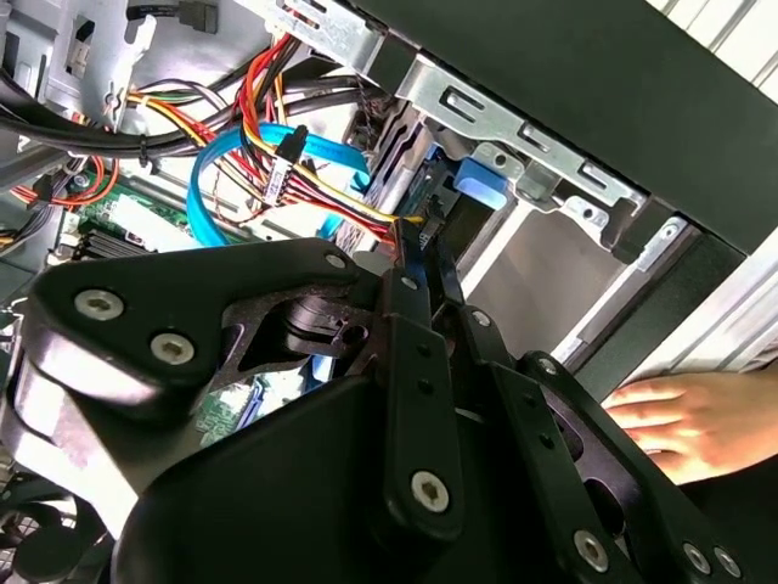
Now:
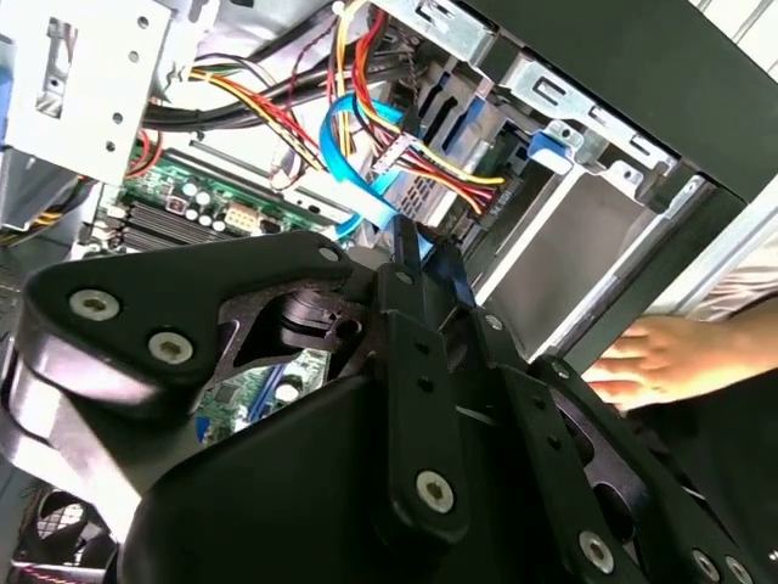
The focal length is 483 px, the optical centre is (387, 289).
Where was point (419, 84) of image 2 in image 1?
[388, 114]
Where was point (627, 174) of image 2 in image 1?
[588, 213]
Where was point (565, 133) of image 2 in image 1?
[500, 159]
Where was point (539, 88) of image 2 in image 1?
[448, 100]
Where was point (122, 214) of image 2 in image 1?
[76, 243]
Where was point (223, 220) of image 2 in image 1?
hidden
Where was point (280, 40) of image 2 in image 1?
[243, 68]
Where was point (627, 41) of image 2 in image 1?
[555, 42]
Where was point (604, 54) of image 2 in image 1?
[525, 57]
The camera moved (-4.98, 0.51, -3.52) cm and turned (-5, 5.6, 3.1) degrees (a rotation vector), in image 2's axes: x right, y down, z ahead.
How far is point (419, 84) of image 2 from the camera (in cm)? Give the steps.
Same point in image 1: (388, 114)
Lens distortion: small
With the camera's turn undone = (388, 114) rotated by (5, -5.6, -3.1) degrees = (329, 65)
Disparity in x = 329 − 419 = -90 px
Pixels from centre = 329 − 387 = -58 px
Depth = (focal length × move right − pixels from centre × move ahead) ÷ disparity = (483 × (-4.98) − (-58) × (-3.52)) ÷ (-90) = (-2405.34 − 204.16) ÷ (-90) = -2609.5 ÷ (-90) = 29.0 cm
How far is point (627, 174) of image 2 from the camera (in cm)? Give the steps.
Same point in image 1: (588, 213)
Lens distortion: small
With the camera's turn undone = (588, 213) rotated by (5, -5.6, -3.1) degrees = (532, 163)
Disparity in x = 532 − 627 = -95 px
Pixels from centre = 532 − 387 = 145 px
Depth = (focal length × move right − pixels from centre × move ahead) ÷ disparity = (483 × (-4.98) − 145 × (-3.52)) ÷ (-95) = (-2405.34 − (-510.4)) ÷ (-95) = -1894.94 ÷ (-95) = 19.9 cm
